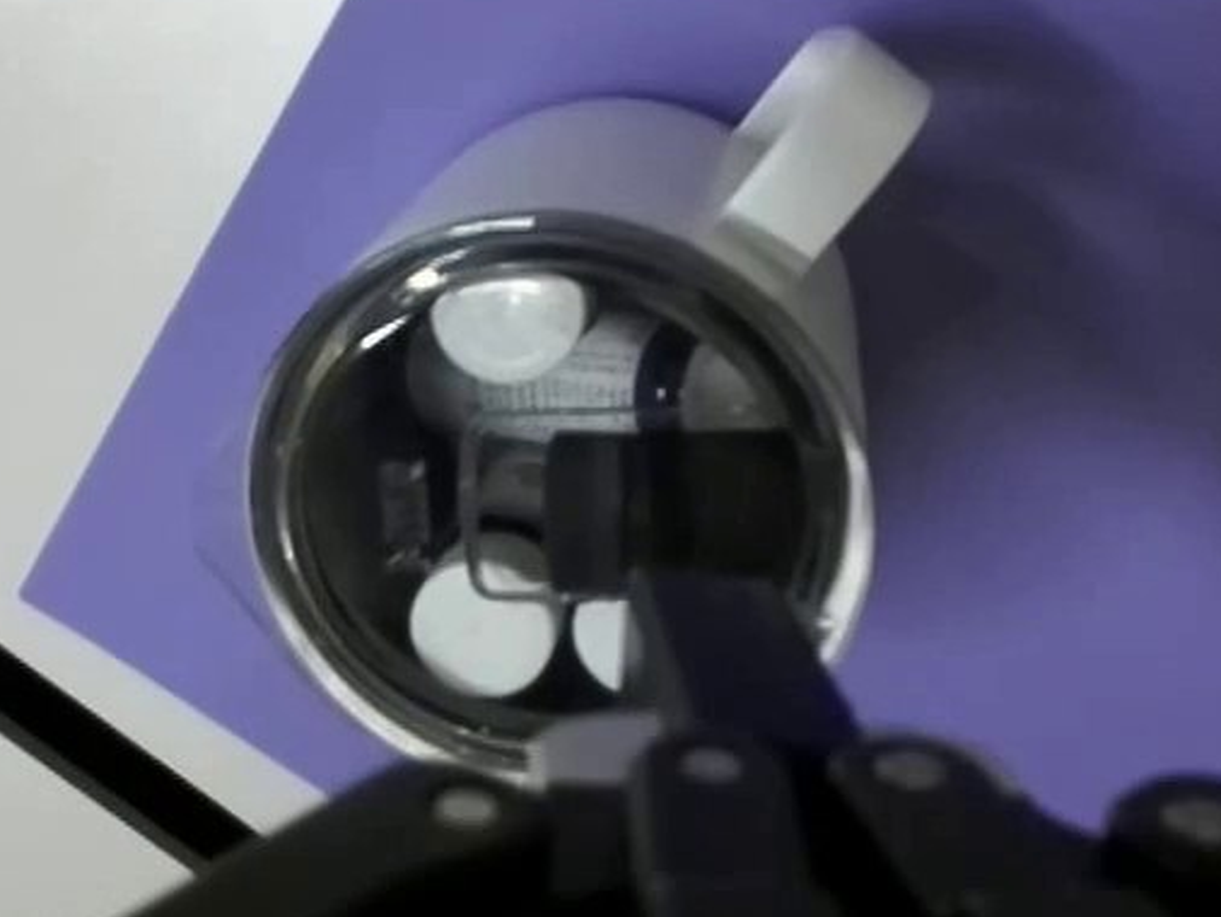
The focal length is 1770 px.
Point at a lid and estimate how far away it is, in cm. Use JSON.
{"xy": [551, 409], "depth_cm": 24.2}
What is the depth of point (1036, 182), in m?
0.306
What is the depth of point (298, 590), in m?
0.256
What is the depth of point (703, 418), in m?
0.237
